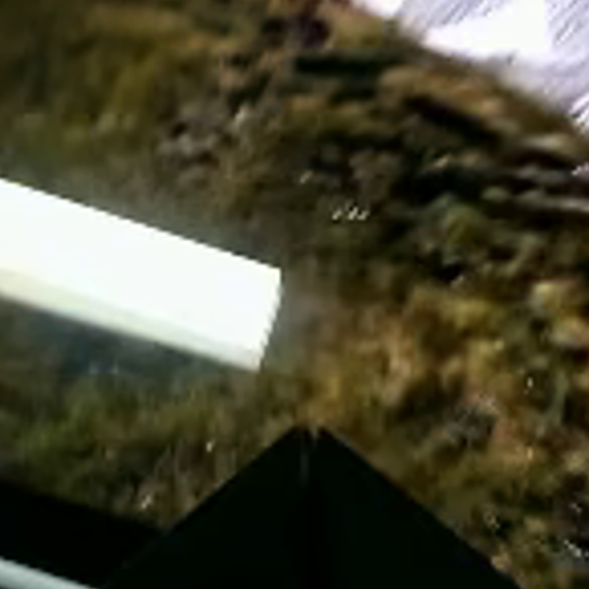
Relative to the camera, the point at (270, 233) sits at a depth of 407 mm.
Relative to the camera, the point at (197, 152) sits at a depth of 411 mm.
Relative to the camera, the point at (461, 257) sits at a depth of 393 mm.
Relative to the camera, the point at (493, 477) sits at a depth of 393 mm.
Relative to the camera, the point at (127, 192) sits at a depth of 417 mm.
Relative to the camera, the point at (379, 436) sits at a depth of 400 mm.
